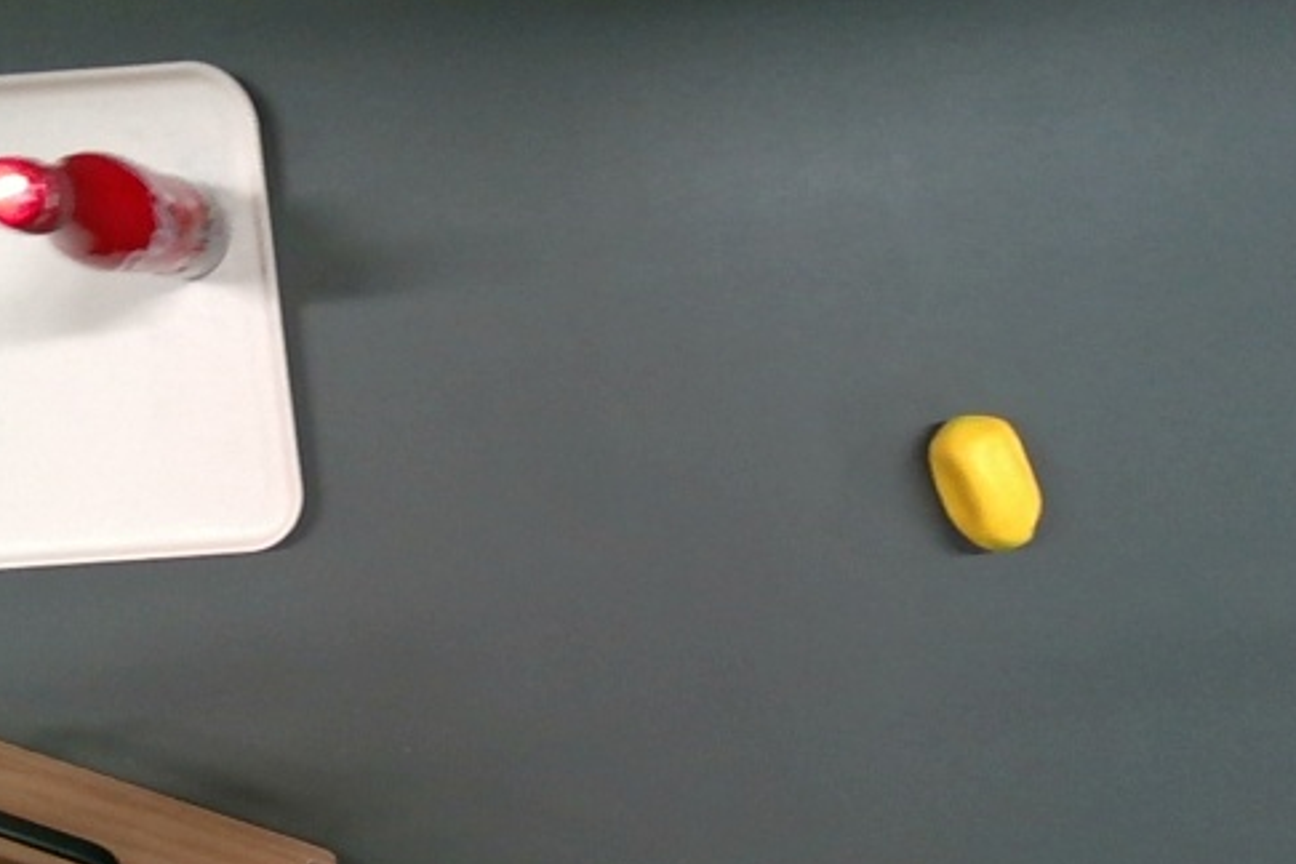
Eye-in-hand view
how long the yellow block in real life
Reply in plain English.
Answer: Roughly 7.9 centimetres at its longest.
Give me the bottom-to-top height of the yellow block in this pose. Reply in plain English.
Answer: It stands 4.7 centimetres high.
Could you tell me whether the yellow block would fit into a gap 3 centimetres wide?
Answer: no
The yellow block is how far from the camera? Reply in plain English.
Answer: Maybe 55.8 centimetres.
